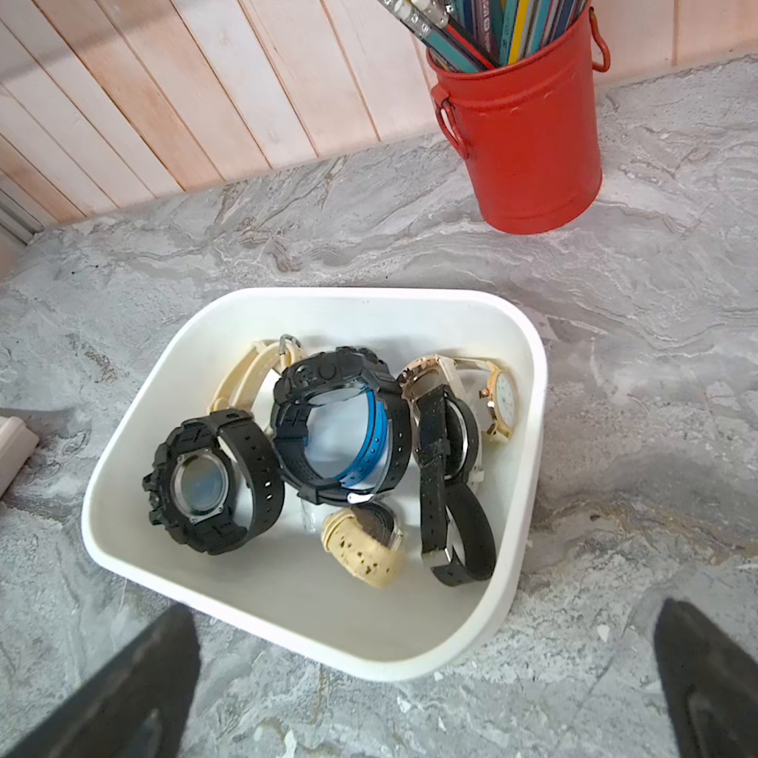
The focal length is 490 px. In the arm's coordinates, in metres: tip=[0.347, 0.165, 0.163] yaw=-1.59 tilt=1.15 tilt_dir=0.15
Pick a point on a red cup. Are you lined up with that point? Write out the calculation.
Red cup: pixel (517, 126)
Going straight down, the gripper lands at: (565, 703)
Error right in the picture ≈ 0.027 m, ignoring height (the point only appears left of the landing spot because of the viewpoint)
Error up in the picture ≈ 0.258 m
Picture right, in the arm's axes = (cos(yaw), sin(yaw)) = (cos(-1.59), sin(-1.59)) = (-0.019, -1.000)
Picture up, in the arm's axes = (-sin(yaw), cos(yaw)) = (1.000, -0.019)
Move = error right × picture right + error up × picture up = 0.027 × (-0.019, -1.000) + 0.258 × (1.000, -0.019) = (0.257, -0.032) m
Target = tip + move = (0.347, 0.165) + (0.257, -0.032) = (0.604, 0.133) m
Distance to move = √(0.257² + (-0.032)²) = 0.259 m
Lined up (within 0.02 m)? 0.259 ≥ 0.02, so no
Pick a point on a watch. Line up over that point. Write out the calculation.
Watch: pixel (214, 451)
Going straight down, the gripper lands at: (565, 703)
Error right in the picture ≈ -0.176 m
Error up in the picture ≈ 0.115 m
Picture right, in the arm's axes = (cos(yaw), sin(yaw)) = (cos(-1.59), sin(-1.59)) = (-0.019, -1.000)
Picture up, in the arm's axes = (-sin(yaw), cos(yaw)) = (1.000, -0.019)
Move = error right × picture right + error up × picture up = -0.176 × (-0.019, -1.000) + 0.115 × (1.000, -0.019) = (0.118, 0.174) m
Target = tip + move = (0.347, 0.165) + (0.118, 0.174) = (0.465, 0.339) m
Distance to move = √(0.118² + 0.174²) = 0.210 m
Lined up already (within 0.02 m)? 0.210 ≥ 0.02, so no
